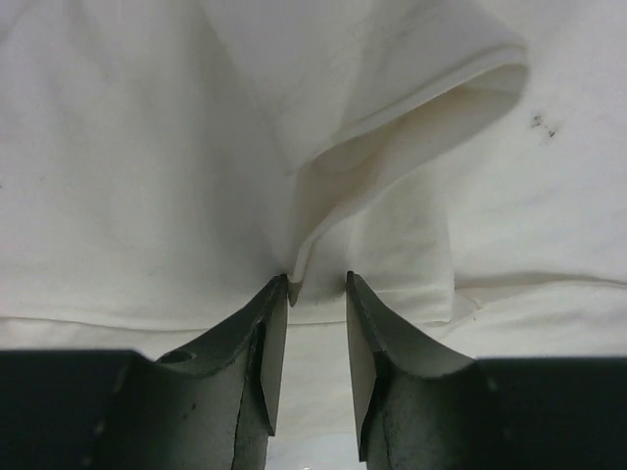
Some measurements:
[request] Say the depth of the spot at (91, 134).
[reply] 4.2 inches
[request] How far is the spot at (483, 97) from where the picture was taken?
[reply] 5.0 inches
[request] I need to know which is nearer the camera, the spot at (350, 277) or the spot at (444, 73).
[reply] The spot at (444, 73)
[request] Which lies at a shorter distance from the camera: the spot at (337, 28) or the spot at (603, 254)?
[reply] The spot at (337, 28)
